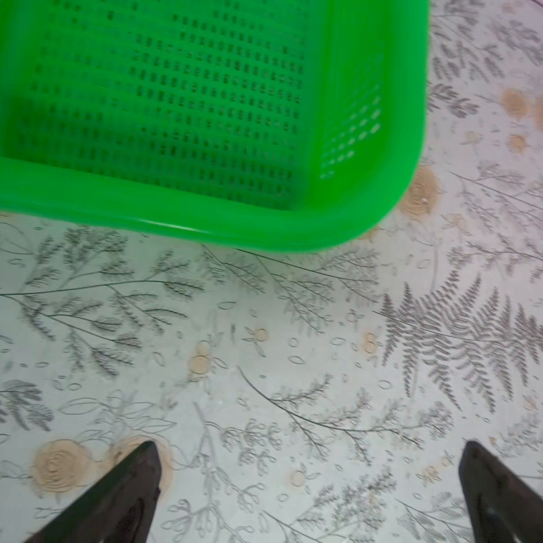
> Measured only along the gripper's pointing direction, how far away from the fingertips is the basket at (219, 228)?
around 5.0 cm
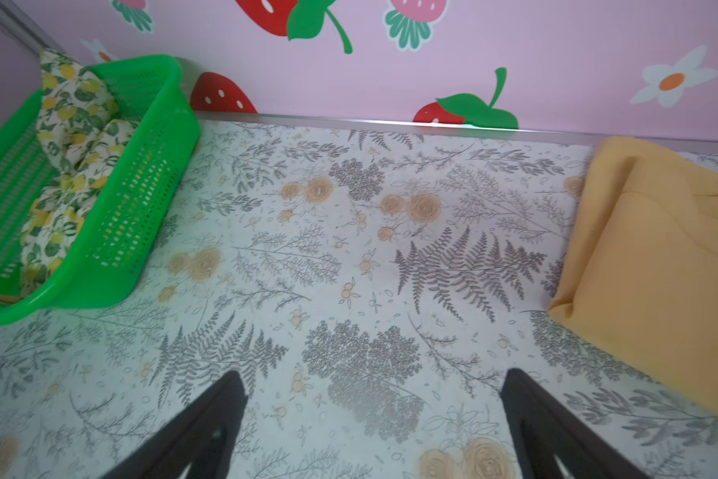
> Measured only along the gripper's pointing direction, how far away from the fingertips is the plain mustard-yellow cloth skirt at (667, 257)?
around 14.4 cm
